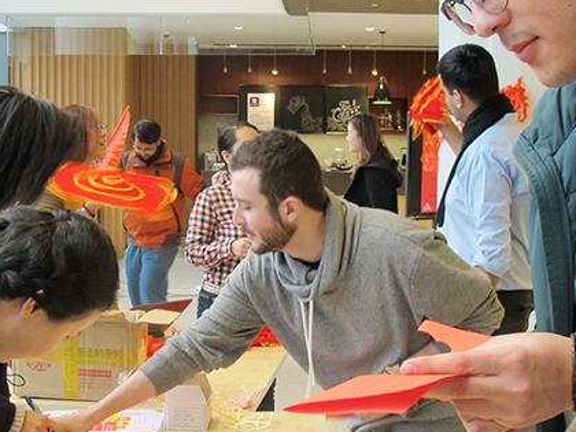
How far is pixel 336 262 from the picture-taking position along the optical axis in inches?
96.8

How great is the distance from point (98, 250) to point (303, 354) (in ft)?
2.78

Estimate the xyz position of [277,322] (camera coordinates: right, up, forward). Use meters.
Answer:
(-0.03, -0.30, 2.66)

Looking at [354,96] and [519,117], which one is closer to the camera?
[519,117]

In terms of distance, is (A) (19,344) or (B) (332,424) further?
(B) (332,424)

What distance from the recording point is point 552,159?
1250mm

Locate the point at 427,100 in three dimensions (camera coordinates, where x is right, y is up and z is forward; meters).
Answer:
(0.74, 0.62, 5.18)

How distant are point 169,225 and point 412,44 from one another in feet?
33.7

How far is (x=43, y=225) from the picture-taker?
1.99 m

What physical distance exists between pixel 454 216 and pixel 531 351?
9.92ft

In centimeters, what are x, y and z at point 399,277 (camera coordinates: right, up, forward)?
(28, -16, 244)

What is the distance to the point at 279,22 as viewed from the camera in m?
11.5

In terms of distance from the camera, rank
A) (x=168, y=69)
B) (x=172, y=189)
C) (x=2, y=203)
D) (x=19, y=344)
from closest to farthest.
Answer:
(x=19, y=344) < (x=2, y=203) < (x=172, y=189) < (x=168, y=69)

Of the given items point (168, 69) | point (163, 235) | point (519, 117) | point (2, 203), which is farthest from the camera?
point (168, 69)

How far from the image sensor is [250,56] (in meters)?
16.5

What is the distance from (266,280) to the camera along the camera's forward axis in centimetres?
263

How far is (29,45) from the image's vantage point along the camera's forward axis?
10.3 meters

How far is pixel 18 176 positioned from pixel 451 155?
3.74 m

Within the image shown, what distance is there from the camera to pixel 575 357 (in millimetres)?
1023

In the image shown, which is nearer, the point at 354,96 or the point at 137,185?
the point at 137,185

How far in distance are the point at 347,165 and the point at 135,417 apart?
44.1ft

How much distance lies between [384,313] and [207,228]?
2.60 meters

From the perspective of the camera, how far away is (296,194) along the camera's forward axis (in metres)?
2.49
